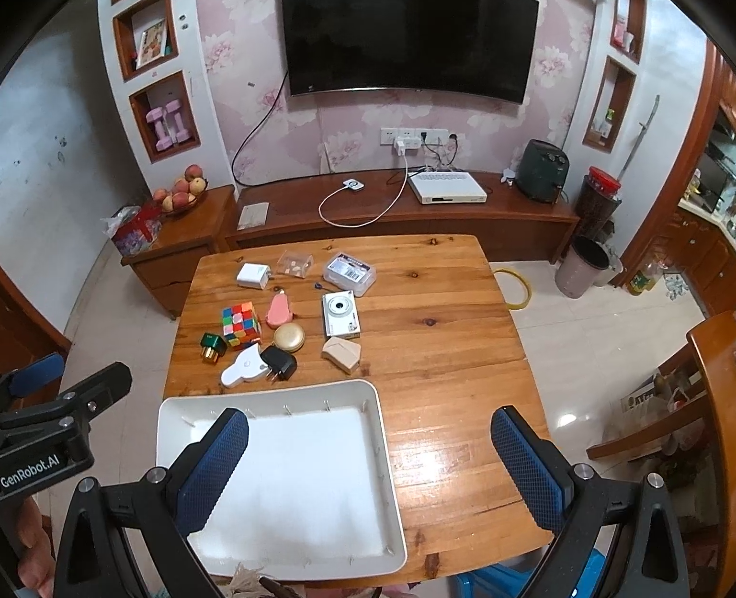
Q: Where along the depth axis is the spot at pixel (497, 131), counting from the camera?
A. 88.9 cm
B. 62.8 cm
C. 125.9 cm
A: C. 125.9 cm
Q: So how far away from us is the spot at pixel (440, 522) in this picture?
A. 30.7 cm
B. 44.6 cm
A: A. 30.7 cm
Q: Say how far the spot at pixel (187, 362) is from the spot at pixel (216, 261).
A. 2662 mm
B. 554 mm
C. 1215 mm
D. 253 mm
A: D. 253 mm
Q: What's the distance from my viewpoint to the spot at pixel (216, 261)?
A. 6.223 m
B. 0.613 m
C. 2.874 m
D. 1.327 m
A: B. 0.613 m
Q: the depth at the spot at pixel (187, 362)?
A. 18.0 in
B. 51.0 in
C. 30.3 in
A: A. 18.0 in
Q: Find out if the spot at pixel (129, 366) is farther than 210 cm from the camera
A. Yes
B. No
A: B. No
